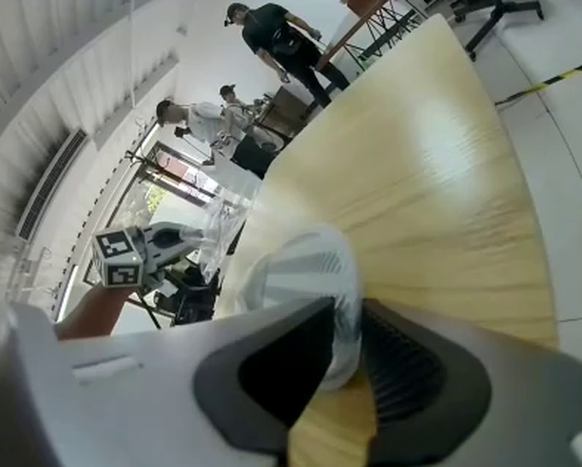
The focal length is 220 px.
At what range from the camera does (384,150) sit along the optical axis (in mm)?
205

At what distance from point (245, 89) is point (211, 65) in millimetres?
867

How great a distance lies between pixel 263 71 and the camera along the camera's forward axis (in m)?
3.569

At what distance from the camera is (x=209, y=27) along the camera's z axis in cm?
301.2

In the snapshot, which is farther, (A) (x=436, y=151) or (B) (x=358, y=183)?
(B) (x=358, y=183)

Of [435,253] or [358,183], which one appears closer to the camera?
[435,253]

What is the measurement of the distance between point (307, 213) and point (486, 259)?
0.243 metres

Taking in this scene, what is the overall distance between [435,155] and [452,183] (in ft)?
0.114

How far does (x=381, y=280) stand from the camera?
0.155 metres

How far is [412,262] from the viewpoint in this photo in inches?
5.30

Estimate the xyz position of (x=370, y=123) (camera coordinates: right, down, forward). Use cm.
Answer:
(9.9, -14.3, 25.3)

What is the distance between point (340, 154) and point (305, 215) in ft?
0.332

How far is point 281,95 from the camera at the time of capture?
3.953 metres

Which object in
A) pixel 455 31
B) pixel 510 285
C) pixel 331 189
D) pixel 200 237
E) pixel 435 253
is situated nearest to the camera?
pixel 510 285

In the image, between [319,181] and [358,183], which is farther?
[319,181]

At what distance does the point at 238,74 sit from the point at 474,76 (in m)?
4.912

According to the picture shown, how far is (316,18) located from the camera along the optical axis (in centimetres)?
233.3

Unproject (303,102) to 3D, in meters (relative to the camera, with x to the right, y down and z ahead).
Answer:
(0.158, -2.682, 4.149)

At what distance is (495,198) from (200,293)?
281.3 centimetres

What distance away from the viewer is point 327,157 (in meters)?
0.333

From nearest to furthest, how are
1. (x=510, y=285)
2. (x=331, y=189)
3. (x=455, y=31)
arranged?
(x=510, y=285)
(x=331, y=189)
(x=455, y=31)

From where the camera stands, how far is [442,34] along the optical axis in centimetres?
16.6

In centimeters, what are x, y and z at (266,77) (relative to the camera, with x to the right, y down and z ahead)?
(-60.4, -289.7, 368.2)
